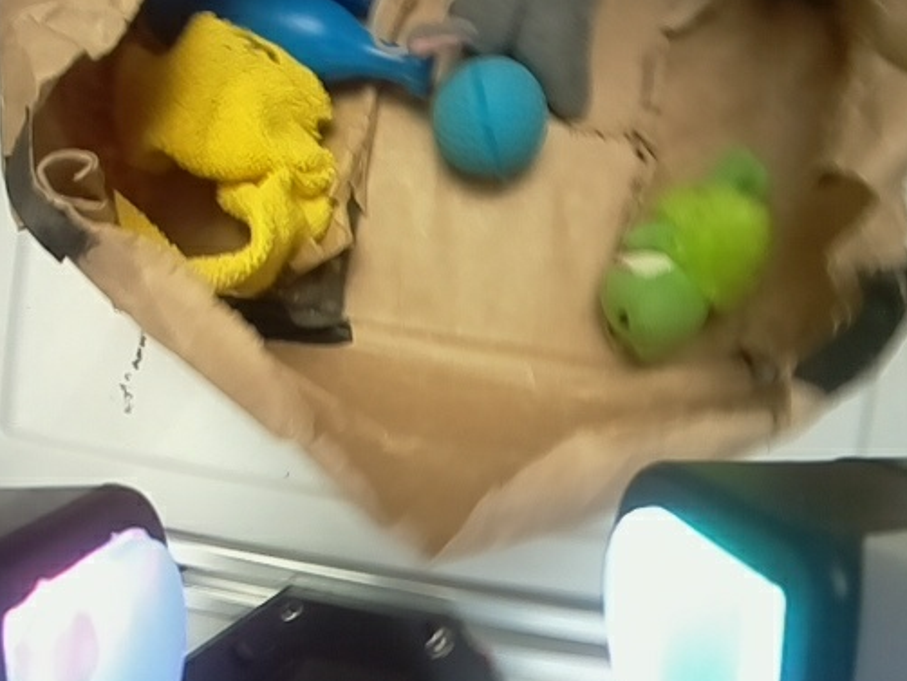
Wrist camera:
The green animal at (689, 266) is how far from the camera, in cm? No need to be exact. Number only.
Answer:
19
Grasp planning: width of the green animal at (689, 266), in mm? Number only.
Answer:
42
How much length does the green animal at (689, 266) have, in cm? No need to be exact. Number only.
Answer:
6
